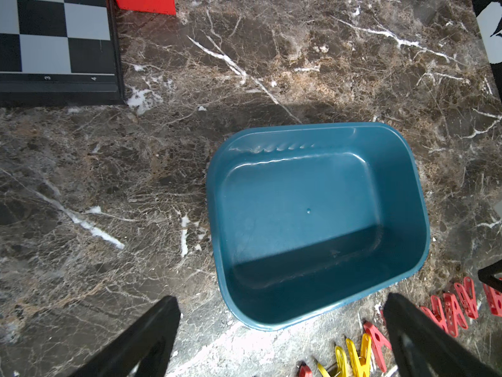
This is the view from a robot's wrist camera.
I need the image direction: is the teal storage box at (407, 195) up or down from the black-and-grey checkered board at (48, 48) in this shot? down
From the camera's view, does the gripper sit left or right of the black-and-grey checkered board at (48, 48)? right
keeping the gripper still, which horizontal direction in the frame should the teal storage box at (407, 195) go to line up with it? left
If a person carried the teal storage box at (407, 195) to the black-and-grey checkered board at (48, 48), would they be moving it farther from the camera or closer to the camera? closer
